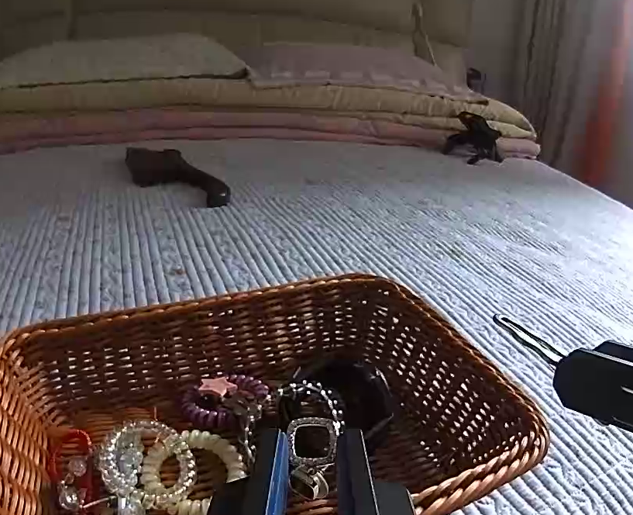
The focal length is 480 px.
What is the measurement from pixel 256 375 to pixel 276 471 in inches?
8.75

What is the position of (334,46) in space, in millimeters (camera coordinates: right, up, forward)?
(54, 645, 1363)

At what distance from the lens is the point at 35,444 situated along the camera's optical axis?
218 mm

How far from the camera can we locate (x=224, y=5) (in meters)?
1.51

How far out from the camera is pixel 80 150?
93.4cm

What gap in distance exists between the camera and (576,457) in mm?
287

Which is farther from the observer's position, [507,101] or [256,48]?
[507,101]

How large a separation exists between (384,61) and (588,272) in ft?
3.19

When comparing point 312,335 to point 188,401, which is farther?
point 312,335

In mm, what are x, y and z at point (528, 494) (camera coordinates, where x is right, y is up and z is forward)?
(138, -148, 259)

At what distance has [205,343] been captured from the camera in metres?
0.30

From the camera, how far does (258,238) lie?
0.57 meters

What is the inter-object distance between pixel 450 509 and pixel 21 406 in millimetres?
236

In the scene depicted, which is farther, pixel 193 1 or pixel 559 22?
pixel 559 22

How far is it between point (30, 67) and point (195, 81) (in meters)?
0.43

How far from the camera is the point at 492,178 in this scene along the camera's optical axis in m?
1.13

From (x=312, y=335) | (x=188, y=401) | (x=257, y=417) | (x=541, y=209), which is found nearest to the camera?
(x=257, y=417)

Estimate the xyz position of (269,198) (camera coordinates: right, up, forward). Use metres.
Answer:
(-0.071, 0.089, 0.721)

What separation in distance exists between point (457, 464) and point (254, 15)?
167.5 cm

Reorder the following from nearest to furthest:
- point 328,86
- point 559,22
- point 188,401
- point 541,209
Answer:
point 188,401 < point 541,209 < point 328,86 < point 559,22

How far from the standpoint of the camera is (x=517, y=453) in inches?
8.31

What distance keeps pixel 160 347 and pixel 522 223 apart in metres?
0.70

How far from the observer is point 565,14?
1.84 m
